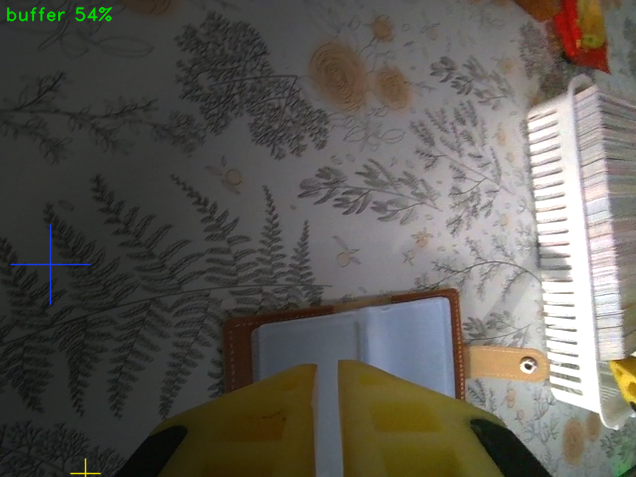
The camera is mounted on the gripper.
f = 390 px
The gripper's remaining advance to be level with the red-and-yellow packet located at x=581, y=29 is 346 millimetres.
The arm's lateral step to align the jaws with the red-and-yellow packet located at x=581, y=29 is 244 millimetres right.
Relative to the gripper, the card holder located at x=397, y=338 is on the right.
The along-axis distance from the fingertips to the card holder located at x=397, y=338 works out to 104 millimetres.
